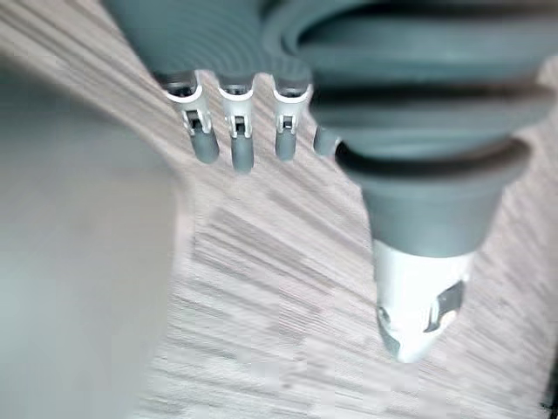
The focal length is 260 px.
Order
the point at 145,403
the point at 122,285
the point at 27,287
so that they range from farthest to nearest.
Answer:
the point at 145,403 > the point at 122,285 > the point at 27,287

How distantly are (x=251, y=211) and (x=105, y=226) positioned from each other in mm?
415

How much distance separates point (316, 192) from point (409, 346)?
0.58 meters

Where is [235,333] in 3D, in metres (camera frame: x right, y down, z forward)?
(-0.117, 0.270, 0.614)

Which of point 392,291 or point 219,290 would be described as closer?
point 392,291

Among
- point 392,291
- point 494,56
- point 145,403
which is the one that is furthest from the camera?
point 145,403

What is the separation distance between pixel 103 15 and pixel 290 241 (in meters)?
0.56

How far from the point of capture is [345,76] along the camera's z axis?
0.174ft

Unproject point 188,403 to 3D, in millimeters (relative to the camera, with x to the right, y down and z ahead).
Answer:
(-211, 405, 572)

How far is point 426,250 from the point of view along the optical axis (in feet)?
0.21

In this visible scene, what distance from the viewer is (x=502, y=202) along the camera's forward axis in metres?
1.19

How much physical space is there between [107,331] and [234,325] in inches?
17.76

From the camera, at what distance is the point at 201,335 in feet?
1.88

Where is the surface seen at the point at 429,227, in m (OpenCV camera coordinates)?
(0.034, 0.002, 0.061)

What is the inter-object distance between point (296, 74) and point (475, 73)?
4.4cm

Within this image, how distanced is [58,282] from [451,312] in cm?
21.4

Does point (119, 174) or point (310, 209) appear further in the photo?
point (310, 209)

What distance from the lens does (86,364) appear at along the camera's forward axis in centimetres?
17.6

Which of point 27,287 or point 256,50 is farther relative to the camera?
point 27,287

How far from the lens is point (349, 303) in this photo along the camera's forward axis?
30.74 inches

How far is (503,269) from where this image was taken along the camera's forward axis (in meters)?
1.24

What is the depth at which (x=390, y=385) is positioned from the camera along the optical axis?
89.6 cm

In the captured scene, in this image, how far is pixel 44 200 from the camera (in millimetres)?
163
